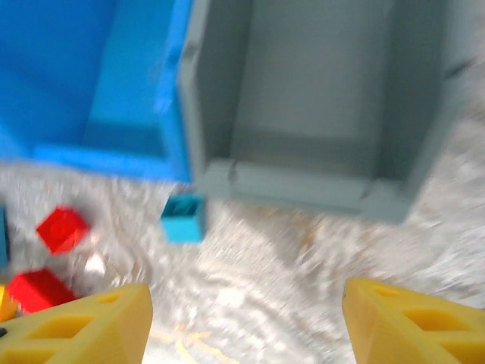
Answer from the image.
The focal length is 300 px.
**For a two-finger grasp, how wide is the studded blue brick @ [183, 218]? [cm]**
roughly 3.7 cm

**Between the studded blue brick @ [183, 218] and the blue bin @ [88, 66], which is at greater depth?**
The blue bin, it's more distant.

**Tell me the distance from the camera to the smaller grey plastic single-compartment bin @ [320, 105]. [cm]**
That's 26.8 cm.

